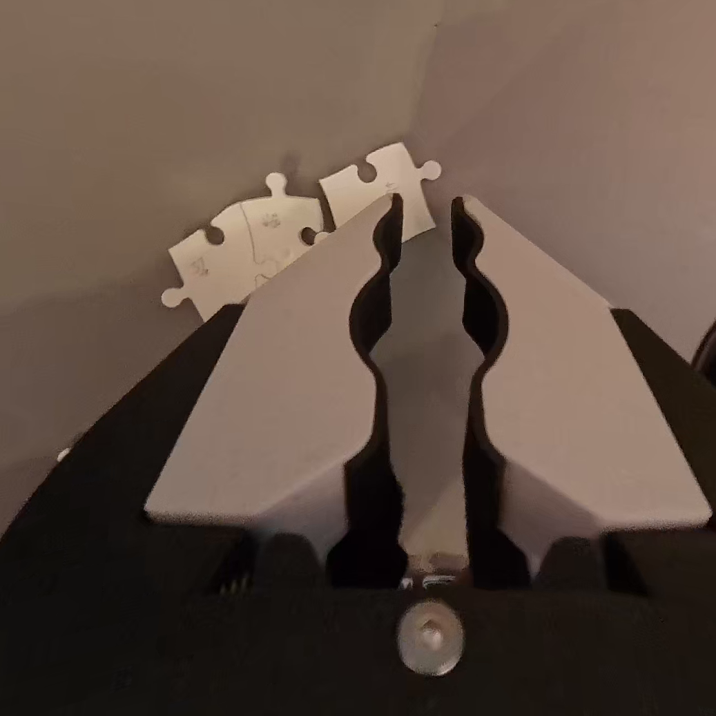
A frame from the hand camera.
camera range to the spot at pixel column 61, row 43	163 mm
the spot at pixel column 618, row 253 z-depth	151 mm
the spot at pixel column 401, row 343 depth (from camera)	171 mm
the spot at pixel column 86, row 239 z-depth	179 mm
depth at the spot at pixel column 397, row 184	156 mm
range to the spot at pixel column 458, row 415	174 mm
